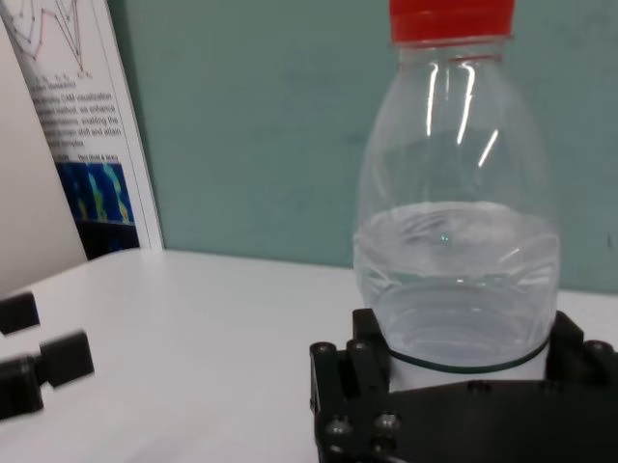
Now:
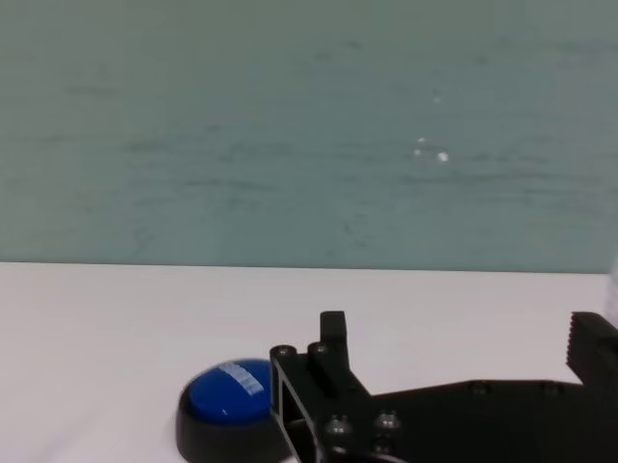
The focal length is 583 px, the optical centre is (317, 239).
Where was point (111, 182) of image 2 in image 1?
[325, 178]
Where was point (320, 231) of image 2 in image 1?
[571, 245]
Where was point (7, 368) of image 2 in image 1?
[221, 381]
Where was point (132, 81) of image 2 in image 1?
[355, 67]
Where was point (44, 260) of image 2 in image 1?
[255, 256]
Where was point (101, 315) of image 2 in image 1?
[314, 326]
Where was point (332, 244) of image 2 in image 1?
[587, 261]
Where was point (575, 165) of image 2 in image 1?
out of view
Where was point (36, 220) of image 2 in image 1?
[249, 215]
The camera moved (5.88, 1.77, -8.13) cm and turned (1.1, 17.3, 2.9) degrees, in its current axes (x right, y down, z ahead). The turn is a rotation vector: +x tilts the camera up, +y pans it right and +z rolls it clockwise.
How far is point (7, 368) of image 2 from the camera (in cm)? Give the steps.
Same point in image 1: (221, 381)
Lens distortion: small
With the camera's turn undone = (221, 381) rotated by (-1.1, -17.3, -2.9) degrees = (32, 418)
Parallax in y = 418 - 368 = 50 px
Pixels from centre = 418 - 239 = 179 px
Depth = (focal length * move down - pixels from centre * move ahead) / parallax = (583 * 1.77 - 179 * (-8.13)) / 50 = (1031.91 - (-1455.27)) / 50 = 2487.18 / 50 = 49.7 cm
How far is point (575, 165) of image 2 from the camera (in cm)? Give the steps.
Same point in image 1: out of view, so can't triangulate
Estimated depth: about 58.7 cm
